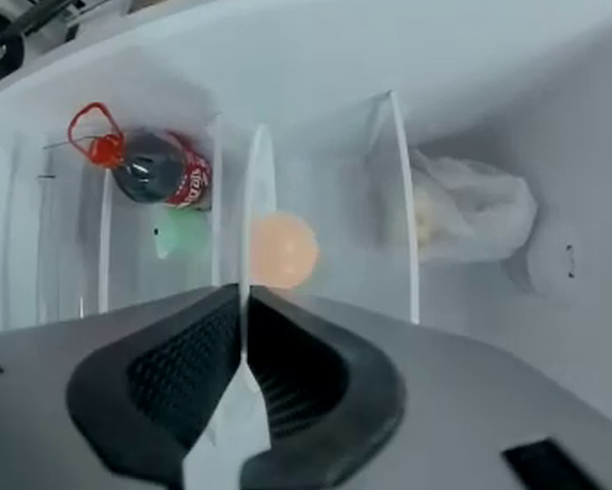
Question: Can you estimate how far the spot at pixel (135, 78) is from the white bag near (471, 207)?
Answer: about 17.2 inches

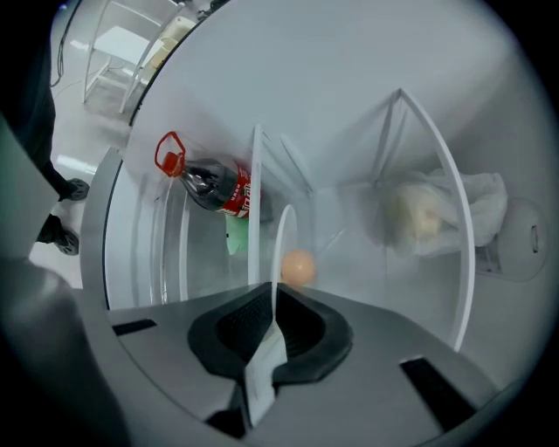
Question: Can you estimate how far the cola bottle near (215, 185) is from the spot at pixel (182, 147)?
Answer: about 3.2 inches

